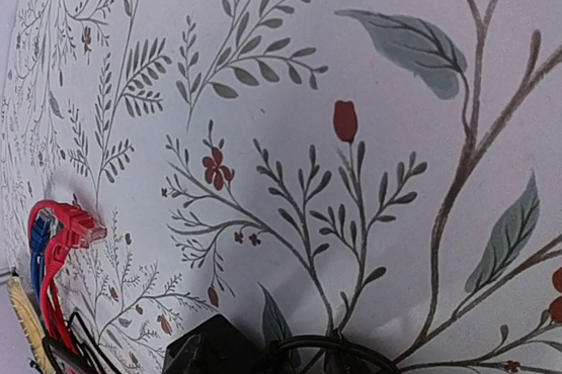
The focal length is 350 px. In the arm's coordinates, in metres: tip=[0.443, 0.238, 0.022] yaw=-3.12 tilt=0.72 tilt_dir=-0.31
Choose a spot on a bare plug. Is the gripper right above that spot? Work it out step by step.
Bare plug: pixel (78, 228)
Spot straight below the gripper: (287, 333)
Error right in the picture ≈ -0.134 m
Error up in the picture ≈ 0.005 m
Picture right, in the arm's axes = (cos(yaw), sin(yaw)) = (cos(-3.12), sin(-3.12)) = (-1.000, -0.022)
Picture up, in the arm's axes = (-sin(yaw), cos(yaw)) = (0.022, -1.000)
Move = error right × picture right + error up × picture up = -0.134 × (-1.000, -0.022) + 0.005 × (0.022, -1.000) = (0.134, -0.002) m
New position = tip + move = (0.443, 0.238) + (0.134, -0.002) = (0.577, 0.236) m
Length of the move = √(0.134² + (-0.002)²) = 0.134 m
Lined up (within 0.02 m)? 0.134 ≥ 0.02, so no
